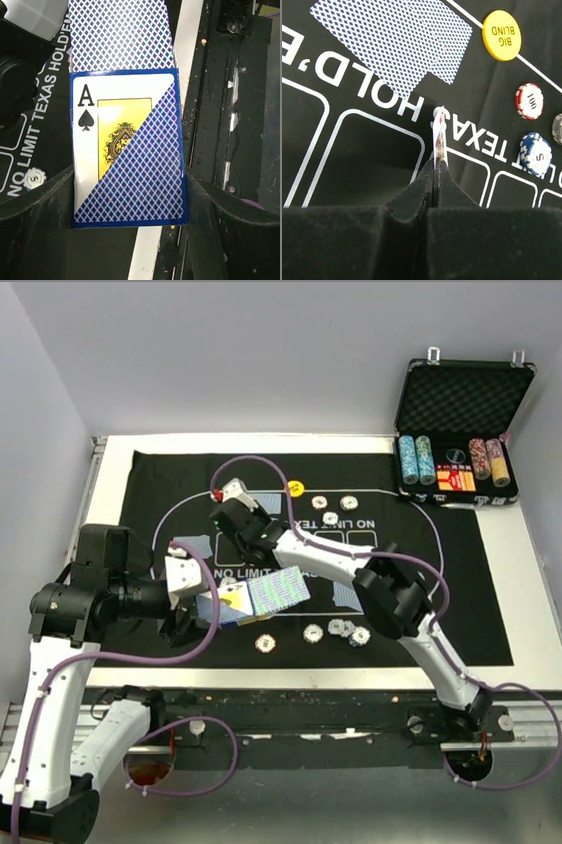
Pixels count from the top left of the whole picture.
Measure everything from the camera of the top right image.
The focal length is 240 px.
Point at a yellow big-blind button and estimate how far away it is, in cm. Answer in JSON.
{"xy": [502, 34], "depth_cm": 24.3}
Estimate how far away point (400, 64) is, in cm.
19.1
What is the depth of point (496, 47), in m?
0.239
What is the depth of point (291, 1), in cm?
15.2
